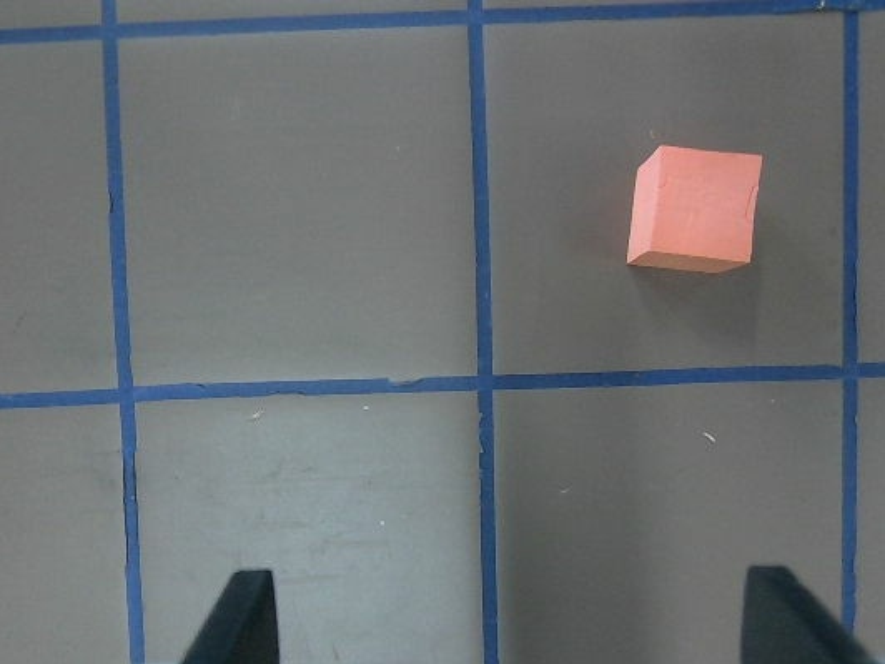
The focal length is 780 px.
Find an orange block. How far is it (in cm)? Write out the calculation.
Position in the image: (696, 195)
Edges: (634, 203), (752, 215)
Size in pixels = √((752 − 634)² + (215 − 203)²) = 119 px
Actual size ≈ 7.2 cm
Distance from the camera = focal length × actual size ÷ size in pixels = 780 × 7.2 ÷ 119 = 47.2 cm
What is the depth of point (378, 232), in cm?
51.3
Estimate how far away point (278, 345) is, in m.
0.52
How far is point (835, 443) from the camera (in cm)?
51.7
